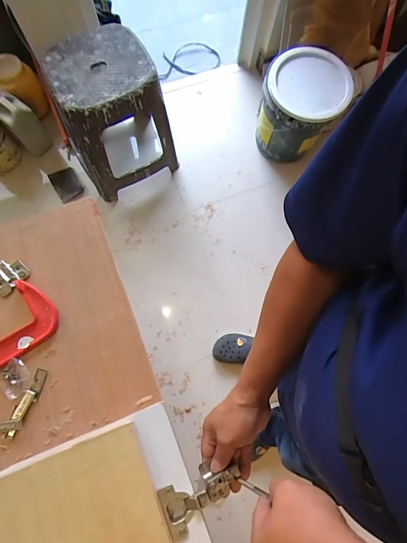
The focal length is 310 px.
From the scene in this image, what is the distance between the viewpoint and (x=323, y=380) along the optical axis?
0.31 metres

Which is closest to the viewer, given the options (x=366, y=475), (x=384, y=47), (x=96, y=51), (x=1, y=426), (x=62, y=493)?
(x=366, y=475)

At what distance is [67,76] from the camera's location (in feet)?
3.24

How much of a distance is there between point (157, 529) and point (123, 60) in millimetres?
1196

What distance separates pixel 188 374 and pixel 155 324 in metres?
0.23

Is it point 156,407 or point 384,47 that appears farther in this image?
point 384,47

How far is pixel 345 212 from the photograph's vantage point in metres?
0.27

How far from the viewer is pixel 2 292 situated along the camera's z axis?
461 mm

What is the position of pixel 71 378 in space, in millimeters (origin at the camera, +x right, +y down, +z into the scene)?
(-186, 152, 439)

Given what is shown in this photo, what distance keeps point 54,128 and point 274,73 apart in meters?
1.00

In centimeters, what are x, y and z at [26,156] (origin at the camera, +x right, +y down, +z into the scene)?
(-79.6, -51.7, 139.0)

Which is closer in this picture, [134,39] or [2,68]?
[134,39]

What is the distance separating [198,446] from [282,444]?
20.08 inches

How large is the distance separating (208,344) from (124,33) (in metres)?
1.13

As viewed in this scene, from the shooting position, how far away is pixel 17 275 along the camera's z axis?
462mm

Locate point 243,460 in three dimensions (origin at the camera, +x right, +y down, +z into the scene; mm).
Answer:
(59, 274, 449)

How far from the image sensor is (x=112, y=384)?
43.9 centimetres

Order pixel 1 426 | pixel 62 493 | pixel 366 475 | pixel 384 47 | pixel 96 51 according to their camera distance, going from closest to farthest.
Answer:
pixel 366 475 → pixel 62 493 → pixel 1 426 → pixel 96 51 → pixel 384 47

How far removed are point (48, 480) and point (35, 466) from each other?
0.02 metres

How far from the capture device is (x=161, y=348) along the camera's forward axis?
3.891 feet

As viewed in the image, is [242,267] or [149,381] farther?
[242,267]

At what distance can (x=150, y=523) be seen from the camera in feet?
1.20

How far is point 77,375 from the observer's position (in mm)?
440
